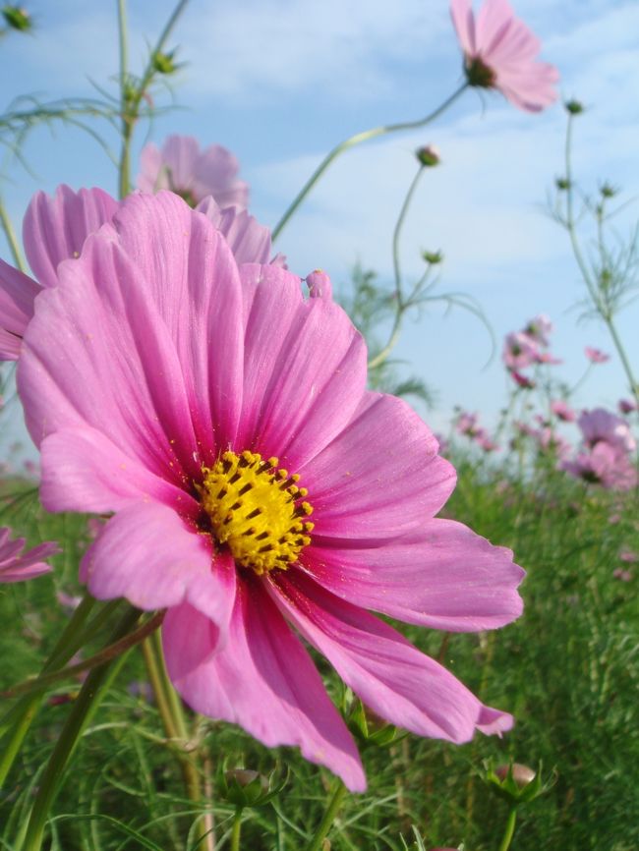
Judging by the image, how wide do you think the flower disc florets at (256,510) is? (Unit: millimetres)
16 millimetres.
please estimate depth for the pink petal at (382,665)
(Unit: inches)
6 inches.
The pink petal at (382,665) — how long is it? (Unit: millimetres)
32 millimetres.
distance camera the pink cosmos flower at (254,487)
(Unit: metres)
0.17 metres.
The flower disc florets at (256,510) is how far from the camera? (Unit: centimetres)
17 centimetres.
